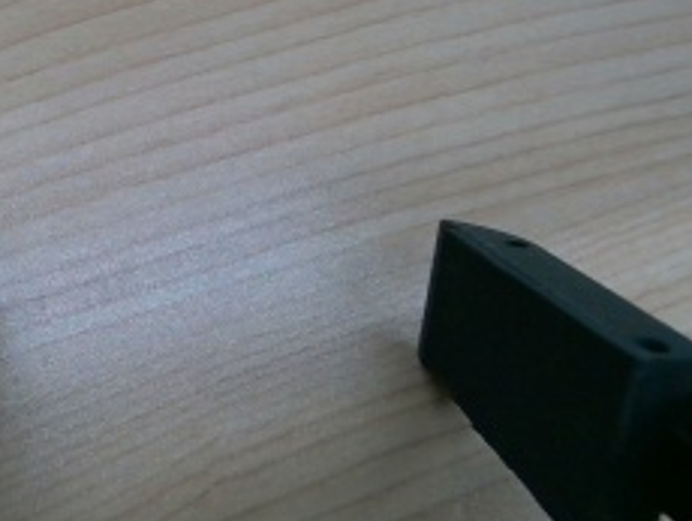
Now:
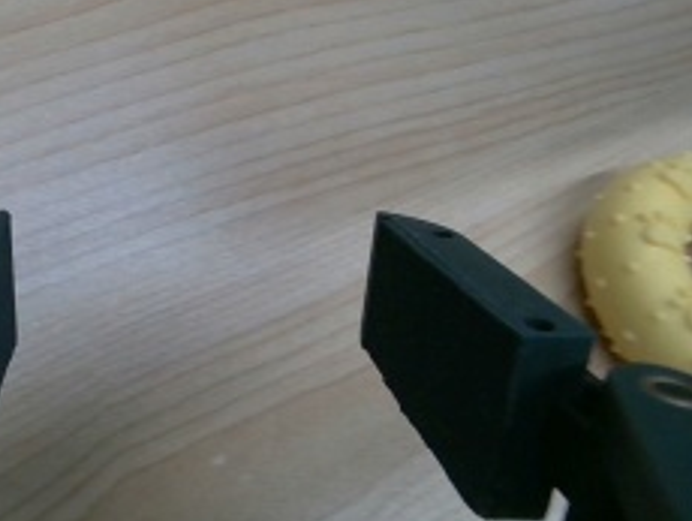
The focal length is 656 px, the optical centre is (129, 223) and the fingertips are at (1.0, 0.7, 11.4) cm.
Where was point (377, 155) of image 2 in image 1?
[589, 153]
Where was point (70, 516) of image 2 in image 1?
out of view
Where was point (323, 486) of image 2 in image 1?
out of view
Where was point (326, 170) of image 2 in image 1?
[516, 172]
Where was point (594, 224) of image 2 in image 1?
out of view
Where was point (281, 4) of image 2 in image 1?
out of view
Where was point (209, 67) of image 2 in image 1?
[352, 47]
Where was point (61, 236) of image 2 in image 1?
[163, 250]
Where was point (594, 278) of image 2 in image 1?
out of view
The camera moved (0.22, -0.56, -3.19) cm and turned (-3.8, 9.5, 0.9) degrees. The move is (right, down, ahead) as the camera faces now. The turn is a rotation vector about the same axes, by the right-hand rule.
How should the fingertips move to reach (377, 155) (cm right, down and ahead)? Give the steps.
Same point in image 1: (589, 153)
Lens distortion: small
Without the rotation = (589, 153) rotated by (3.8, -9.5, -0.9) degrees = (444, 111)
Parallax in x = 444 - 377 = 67 px
Pixels from centre = 444 - 129 = 315 px
Depth = (focal length × move right - pixels from centre × move ahead) / parallax = (656 × 0.22 - 315 × (-3.19)) / 67 = (144.32 - (-1004.85)) / 67 = 1149.17 / 67 = 17.2 cm
Right of the camera = (x - centre x) × depth / focal length = (377 - 129) × 17.2 / 656 = 6.5 cm
Down from the camera = (y - centre y) × depth / focal length = (155 - 223) × 17.2 / 656 = -1.8 cm
From the fingertips = (right, down, depth) - fingertips = (6.5, -1.8, 17.2) - (1.0, 0.7, 11.4) = (5.5, -2.5, 5.8) cm
Would the fingertips close on that exact spot? no
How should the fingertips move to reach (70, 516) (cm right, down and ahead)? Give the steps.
Same point in image 1: out of view, so can't triangulate
Depth ≈ 11.9 cm
Right of the camera = (x - centre x) × depth / focal length = (70 - 129) × 11.9 / 656 = -1.1 cm
Down from the camera = (y - centre y) × depth / focal length = (516 - 223) × 11.9 / 656 = 5.3 cm
From the fingertips = (right, down, depth) - fingertips = (-1.1, 5.3, 11.9) - (1.0, 0.7, 11.4) = (-2.1, 4.6, 0.5) cm
Would the fingertips close on that exact spot? no
